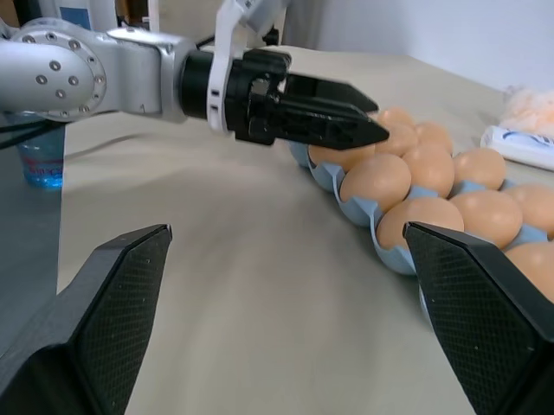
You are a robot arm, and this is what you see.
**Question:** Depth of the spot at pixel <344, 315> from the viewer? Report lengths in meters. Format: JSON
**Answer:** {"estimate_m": 0.186}

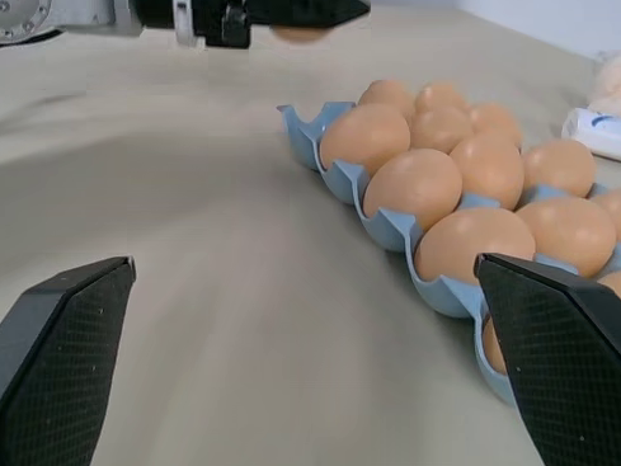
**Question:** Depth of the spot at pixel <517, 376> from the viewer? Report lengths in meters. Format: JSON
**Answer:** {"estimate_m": 0.092}

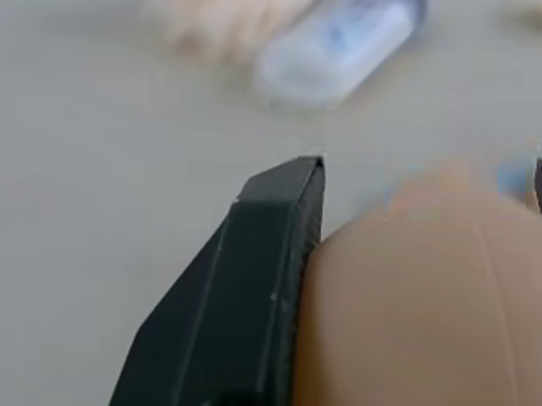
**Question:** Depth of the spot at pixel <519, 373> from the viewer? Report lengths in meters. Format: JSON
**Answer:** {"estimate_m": 0.061}

